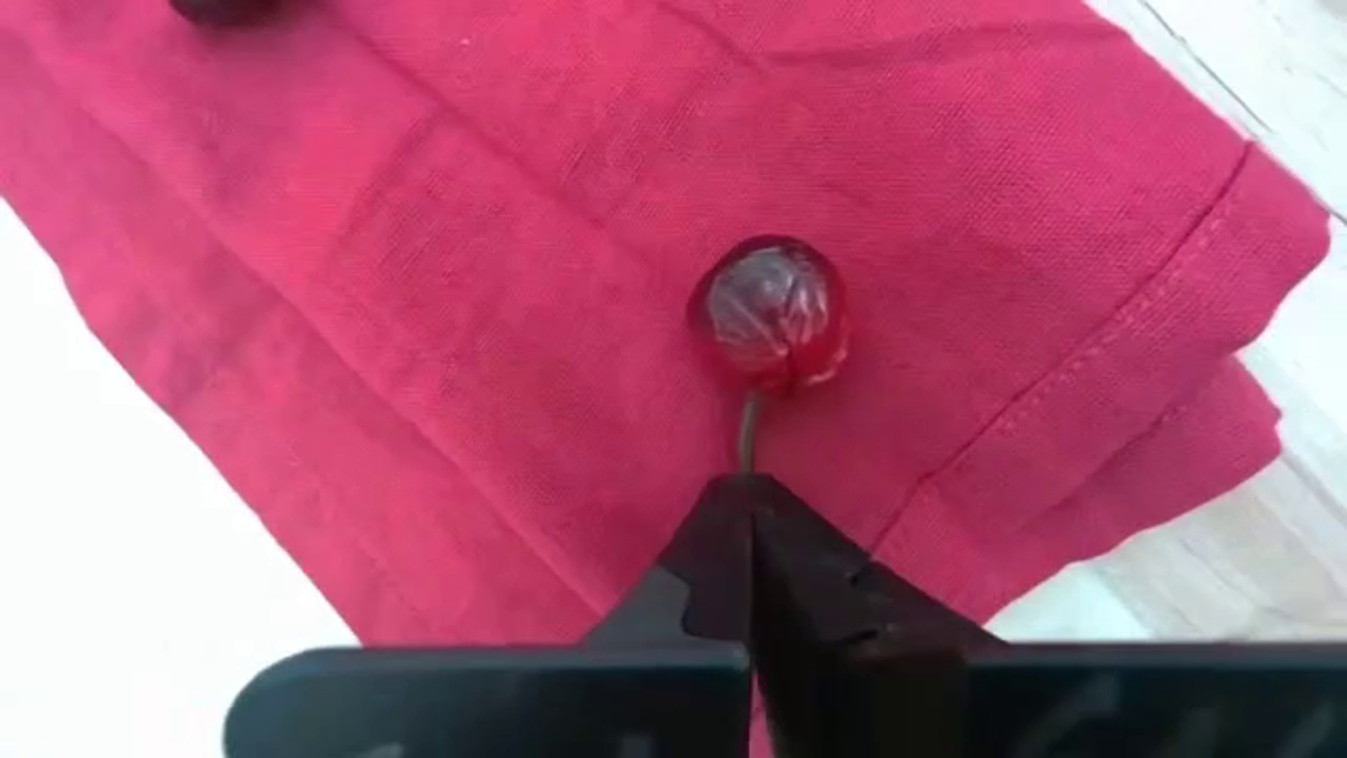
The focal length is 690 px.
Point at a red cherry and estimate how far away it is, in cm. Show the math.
Pixel: (769, 297)
Edges: (722, 258), (835, 371)
Apparent span = √((835 − 722)² + (371 − 258)²) = 160 px
True span ≈ 2.2 cm
Distance from the camera = focal length × true span / apparent span = 690 × 2.2 / 160 = 9.5 cm
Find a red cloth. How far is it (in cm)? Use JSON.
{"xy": [386, 209], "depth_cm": 10.6}
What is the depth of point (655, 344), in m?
0.100
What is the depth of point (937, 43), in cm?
9.3
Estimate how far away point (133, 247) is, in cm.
11.8
